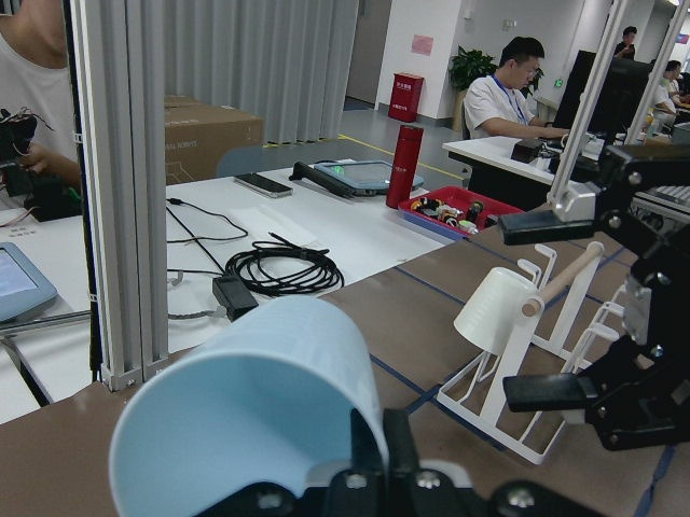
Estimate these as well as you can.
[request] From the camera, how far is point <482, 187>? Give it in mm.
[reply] 2206 mm
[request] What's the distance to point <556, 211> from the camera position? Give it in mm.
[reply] 234 mm
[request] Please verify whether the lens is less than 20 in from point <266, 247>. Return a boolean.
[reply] false
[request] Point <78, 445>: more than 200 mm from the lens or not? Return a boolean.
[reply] true
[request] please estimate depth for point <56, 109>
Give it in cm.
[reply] 129.1 cm
